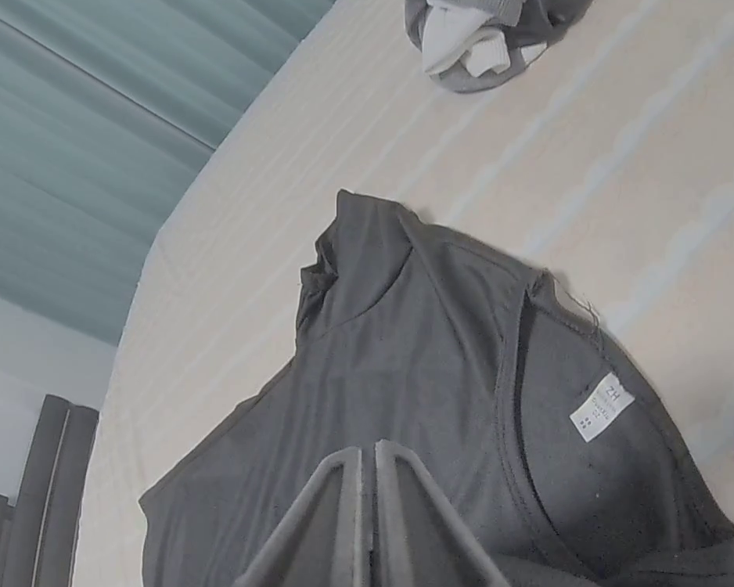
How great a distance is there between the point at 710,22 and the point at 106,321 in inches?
113.09

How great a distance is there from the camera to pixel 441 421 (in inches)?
9.66

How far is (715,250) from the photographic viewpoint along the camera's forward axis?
16.4cm

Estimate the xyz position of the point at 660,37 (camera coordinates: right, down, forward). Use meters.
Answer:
(0.211, -0.173, 0.213)

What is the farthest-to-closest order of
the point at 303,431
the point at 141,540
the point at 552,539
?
the point at 141,540, the point at 303,431, the point at 552,539

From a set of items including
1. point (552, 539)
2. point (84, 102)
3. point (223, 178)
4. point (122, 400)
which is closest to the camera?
point (552, 539)

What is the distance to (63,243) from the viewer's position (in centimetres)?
182.6

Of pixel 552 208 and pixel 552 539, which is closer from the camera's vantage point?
pixel 552 539

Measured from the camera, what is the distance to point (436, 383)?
259 millimetres

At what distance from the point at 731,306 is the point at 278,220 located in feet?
1.798

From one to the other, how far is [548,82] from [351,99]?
360mm

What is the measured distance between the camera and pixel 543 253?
24.2 centimetres

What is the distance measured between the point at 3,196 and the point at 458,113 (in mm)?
2248

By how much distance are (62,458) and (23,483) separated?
0.257 metres

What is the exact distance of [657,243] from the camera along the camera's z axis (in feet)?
0.620

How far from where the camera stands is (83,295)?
6.937 ft

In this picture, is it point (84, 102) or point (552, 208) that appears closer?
point (552, 208)

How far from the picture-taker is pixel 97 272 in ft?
6.628

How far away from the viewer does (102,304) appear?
2.200 m

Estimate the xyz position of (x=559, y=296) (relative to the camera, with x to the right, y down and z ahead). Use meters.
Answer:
(0.111, 0.003, 0.222)

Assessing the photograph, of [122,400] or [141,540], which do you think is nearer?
[141,540]

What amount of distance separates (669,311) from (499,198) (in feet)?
0.480

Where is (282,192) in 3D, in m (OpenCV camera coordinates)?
(-0.135, -0.160, 0.628)
